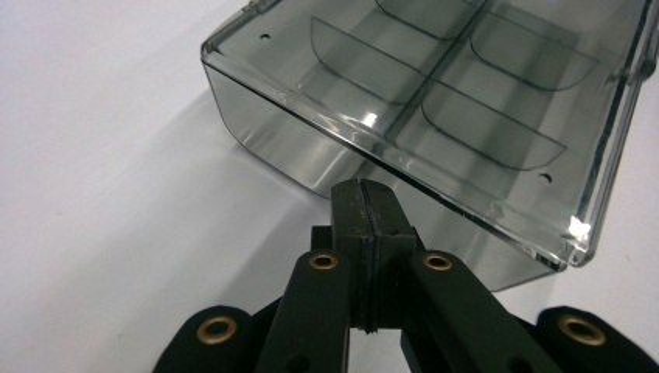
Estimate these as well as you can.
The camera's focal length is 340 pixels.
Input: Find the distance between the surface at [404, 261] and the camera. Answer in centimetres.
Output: Roughly 7.9 cm.
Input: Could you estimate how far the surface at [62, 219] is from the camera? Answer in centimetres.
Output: Roughly 13.0 cm.
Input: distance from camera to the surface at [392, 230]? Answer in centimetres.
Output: Roughly 8.0 cm.
